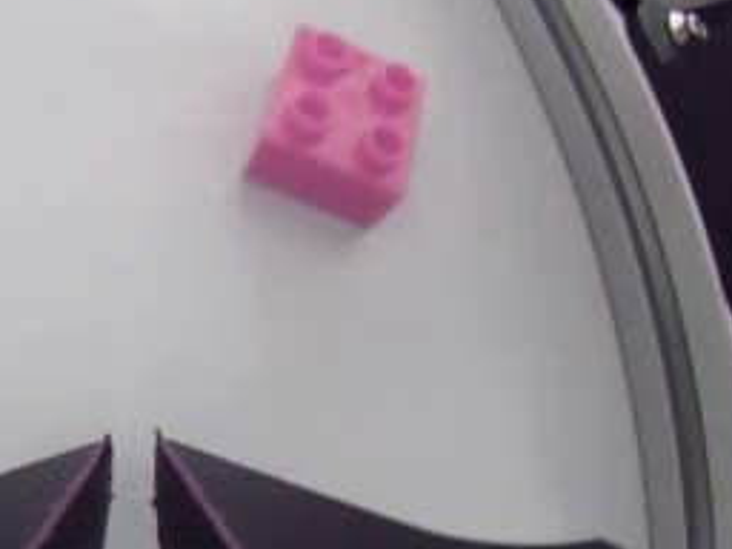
distance from camera to the loose pink brick located at (333, 121): 127 millimeters
depth of the point at (450, 90): 171 millimeters
farther from lens, the point at (521, 441) or the point at (187, 367): the point at (521, 441)
depth of the point at (384, 501): 131 millimeters
depth at the point at (201, 112): 139 millimeters
the point at (639, 364) camera distance: 165 millimeters
camera range to the point at (255, 38): 151 millimeters
distance from the point at (521, 441) to the loose pink brick located at (333, 121): 85 millimeters
